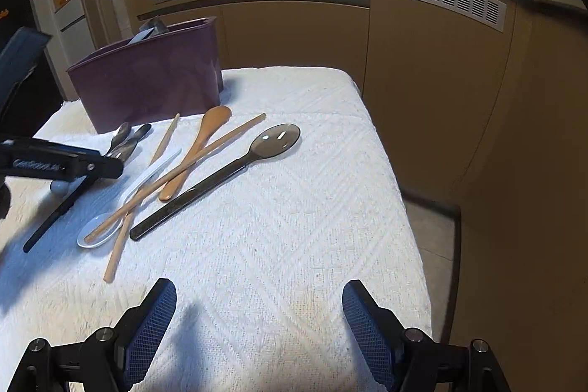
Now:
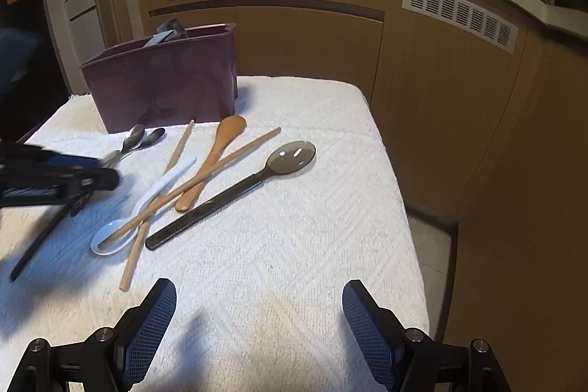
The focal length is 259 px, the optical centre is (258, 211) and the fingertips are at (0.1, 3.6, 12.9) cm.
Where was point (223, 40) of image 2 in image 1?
[202, 33]
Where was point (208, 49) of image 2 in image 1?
[188, 43]
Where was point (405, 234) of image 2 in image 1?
[398, 210]
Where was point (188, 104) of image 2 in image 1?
[174, 100]
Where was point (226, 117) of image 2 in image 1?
[211, 108]
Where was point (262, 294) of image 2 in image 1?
[245, 278]
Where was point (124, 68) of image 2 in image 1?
[109, 67]
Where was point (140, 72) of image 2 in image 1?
[125, 70]
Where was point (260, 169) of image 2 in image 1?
[244, 154]
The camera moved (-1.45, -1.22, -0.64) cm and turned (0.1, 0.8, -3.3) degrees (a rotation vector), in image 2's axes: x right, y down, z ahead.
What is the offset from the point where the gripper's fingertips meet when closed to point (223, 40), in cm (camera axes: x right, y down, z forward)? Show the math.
Match in image 1: (202, 33)
Lens distortion: too large to triangulate
Depth by eye ≈ 21.7 cm
Right of the camera ≈ -3.5 cm
Down from the camera ≈ -17.2 cm
From the fingertips = (right, down, depth) − fingertips = (-3.5, -17.2, 21.7) − (0.1, 3.6, 12.9) = (-3.6, -20.8, 8.8) cm
Would closing now pinch that exact spot? no
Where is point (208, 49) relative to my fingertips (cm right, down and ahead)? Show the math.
Match in image 1: (188, 43)
Lens distortion: too large to triangulate
Depth by eye ≈ 22.0 cm
Right of the camera ≈ -5.0 cm
Down from the camera ≈ -16.3 cm
From the fingertips = (right, down, depth) − fingertips = (-5.0, -16.3, 22.0) − (0.1, 3.6, 12.9) = (-5.1, -19.9, 9.1) cm
Would closing now pinch that exact spot? no
